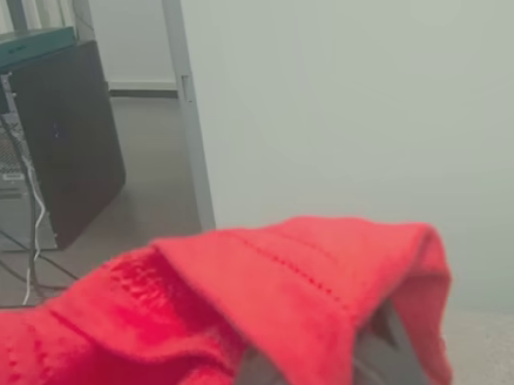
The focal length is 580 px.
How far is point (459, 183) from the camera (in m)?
0.698
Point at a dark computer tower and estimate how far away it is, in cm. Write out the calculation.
Location: (51, 95)
Endpoints: (16, 66), (70, 242)
Size in the image = sqrt((70 - 16)**2 + (242 - 66)**2) = 184 px
Physical size ~ 48.0 cm
Distance from the camera = focal length * physical size / size in the image = 580 * 48.0 / 184 = 151.3 cm
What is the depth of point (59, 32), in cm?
164.9
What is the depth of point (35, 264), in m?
1.478
